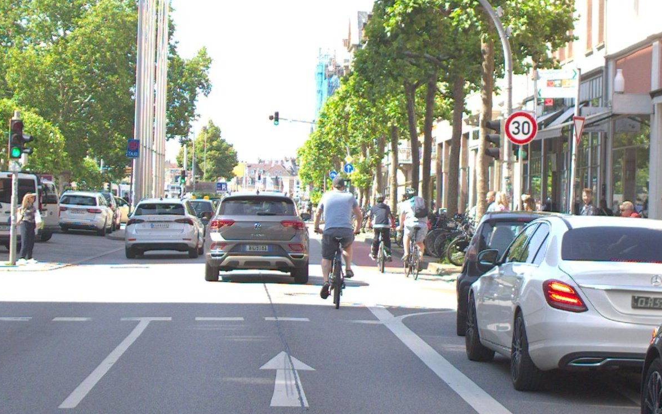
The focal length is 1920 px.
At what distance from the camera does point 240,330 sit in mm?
21185

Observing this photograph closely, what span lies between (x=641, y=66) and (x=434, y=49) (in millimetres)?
5777

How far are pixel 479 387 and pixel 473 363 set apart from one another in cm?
245

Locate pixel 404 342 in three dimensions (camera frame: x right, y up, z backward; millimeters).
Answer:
(778, -1422, -20235)

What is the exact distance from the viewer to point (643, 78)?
171 ft

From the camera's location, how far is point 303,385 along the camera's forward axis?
15.2 meters

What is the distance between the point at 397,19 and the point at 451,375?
36335 mm

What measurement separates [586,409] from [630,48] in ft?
132

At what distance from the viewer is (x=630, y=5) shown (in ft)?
177

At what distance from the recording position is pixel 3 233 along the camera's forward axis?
151 ft

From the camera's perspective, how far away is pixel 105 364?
1704 centimetres

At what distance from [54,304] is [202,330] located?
516 centimetres

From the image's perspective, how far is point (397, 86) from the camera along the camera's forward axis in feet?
209

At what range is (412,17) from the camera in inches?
1672

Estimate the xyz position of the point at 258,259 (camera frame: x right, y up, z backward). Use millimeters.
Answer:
(-1199, -867, -31753)

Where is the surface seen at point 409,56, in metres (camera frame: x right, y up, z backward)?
(2.29, 4.35, -56.03)

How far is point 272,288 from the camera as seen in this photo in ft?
98.6
